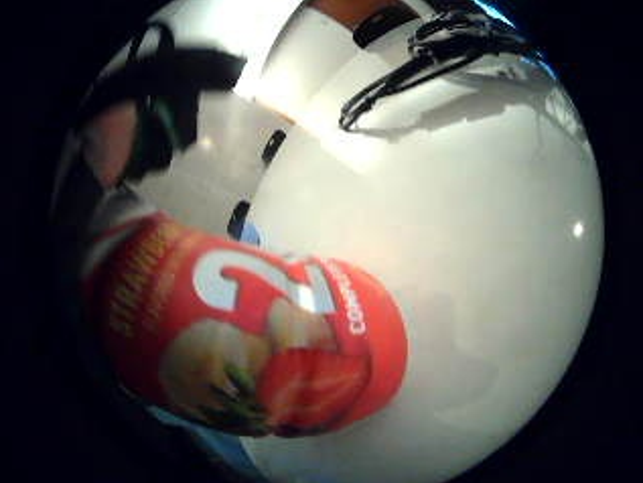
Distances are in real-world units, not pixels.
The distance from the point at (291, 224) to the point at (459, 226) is 12 centimeters.
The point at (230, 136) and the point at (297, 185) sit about 53 centimeters from each other.
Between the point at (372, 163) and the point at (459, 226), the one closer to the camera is the point at (459, 226).
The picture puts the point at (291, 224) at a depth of 13 centimeters.
